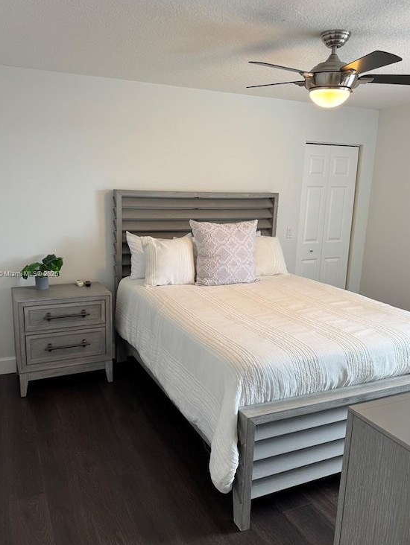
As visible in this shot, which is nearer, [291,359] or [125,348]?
[291,359]

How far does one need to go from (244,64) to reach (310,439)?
2.38 metres

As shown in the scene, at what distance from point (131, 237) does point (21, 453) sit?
1.78m

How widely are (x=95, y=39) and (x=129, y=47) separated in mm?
221

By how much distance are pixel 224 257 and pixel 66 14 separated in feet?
6.38

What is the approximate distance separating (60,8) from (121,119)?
5.03ft

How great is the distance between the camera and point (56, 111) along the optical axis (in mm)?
3416

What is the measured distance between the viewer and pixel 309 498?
7.47 ft

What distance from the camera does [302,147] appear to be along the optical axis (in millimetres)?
4482

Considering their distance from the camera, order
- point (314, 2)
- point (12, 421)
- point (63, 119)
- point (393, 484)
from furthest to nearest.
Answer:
point (63, 119)
point (12, 421)
point (314, 2)
point (393, 484)

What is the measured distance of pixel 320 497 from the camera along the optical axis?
229 cm

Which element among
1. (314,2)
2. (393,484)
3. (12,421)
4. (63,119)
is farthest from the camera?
(63,119)

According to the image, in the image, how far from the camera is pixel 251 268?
3.63 metres

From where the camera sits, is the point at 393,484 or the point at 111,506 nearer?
the point at 393,484

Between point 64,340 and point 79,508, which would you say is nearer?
point 79,508

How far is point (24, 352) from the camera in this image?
315cm

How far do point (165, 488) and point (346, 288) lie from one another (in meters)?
3.52

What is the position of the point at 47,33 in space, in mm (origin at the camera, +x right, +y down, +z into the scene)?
(-876, -1332, 2466)

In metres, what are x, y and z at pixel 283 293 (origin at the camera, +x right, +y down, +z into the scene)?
(0.59, 0.16, 3.35)

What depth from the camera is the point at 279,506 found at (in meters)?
2.21

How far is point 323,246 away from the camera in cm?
492

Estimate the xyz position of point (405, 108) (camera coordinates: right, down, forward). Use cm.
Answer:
(201, -165, 449)

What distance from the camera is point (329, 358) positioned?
7.23ft
